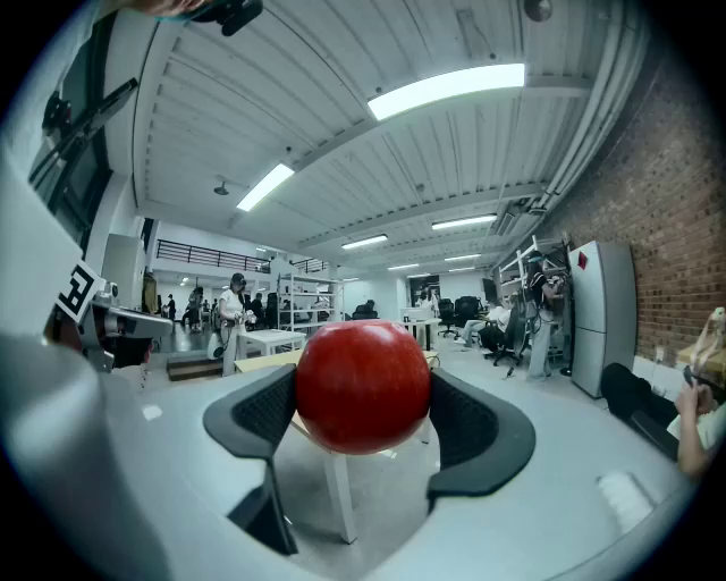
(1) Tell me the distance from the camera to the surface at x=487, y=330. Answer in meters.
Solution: 2.59 m
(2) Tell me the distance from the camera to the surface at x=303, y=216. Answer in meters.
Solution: 3.03 m
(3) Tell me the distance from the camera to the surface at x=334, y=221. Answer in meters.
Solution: 3.36 m
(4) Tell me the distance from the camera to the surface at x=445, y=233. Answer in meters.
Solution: 4.06 m
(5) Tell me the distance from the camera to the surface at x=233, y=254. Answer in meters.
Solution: 4.54 m
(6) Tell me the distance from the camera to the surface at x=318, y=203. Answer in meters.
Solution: 2.68 m
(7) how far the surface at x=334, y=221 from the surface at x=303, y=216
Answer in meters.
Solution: 0.63 m
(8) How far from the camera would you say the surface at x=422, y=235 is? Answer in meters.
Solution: 4.21 m
